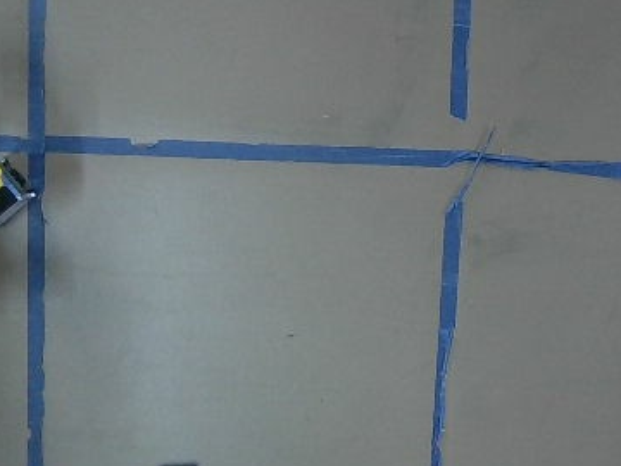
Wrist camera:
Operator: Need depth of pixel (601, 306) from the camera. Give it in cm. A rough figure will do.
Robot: 46 cm
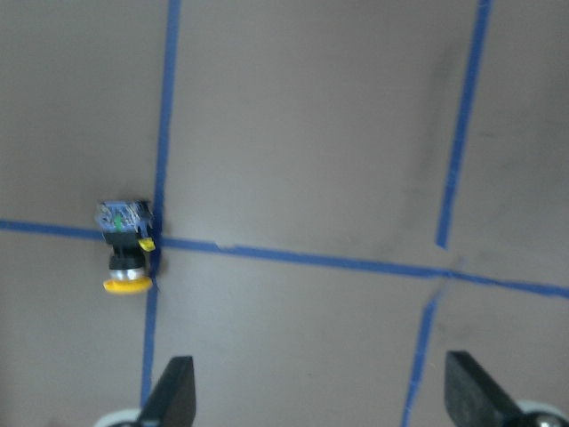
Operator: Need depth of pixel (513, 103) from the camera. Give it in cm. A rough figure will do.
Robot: 32 cm
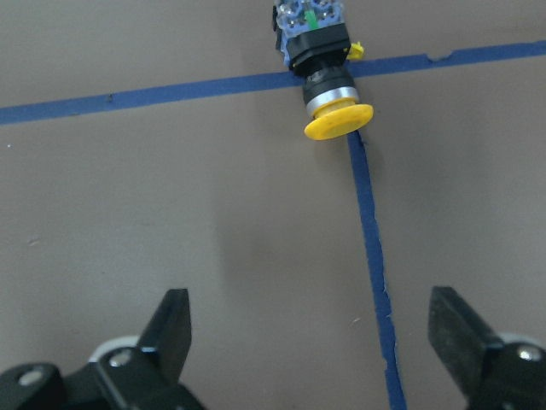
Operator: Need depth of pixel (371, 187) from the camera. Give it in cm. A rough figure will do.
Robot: 24 cm
